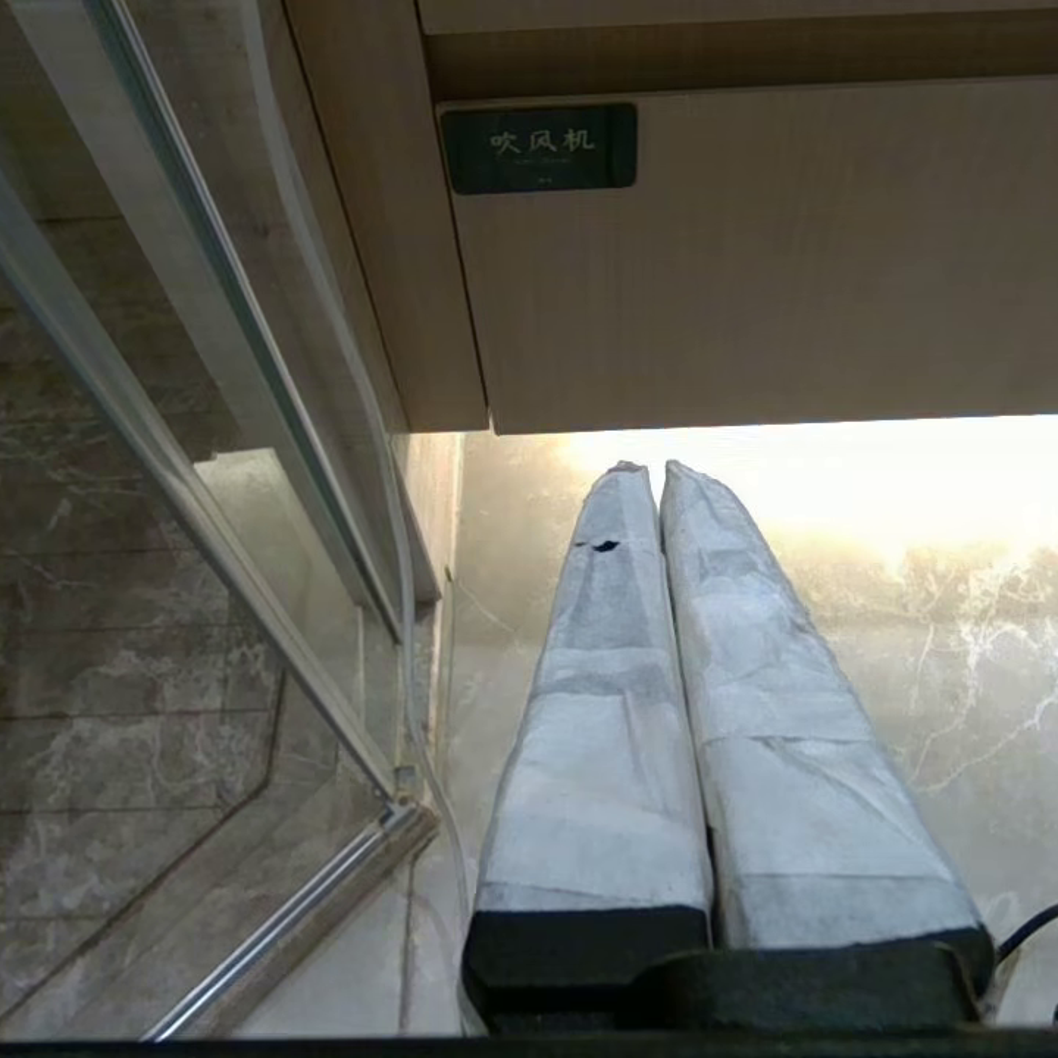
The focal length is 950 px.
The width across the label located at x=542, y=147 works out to 4 centimeters.
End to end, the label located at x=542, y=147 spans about 9 centimeters.
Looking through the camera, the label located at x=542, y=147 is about 46 centimeters away.
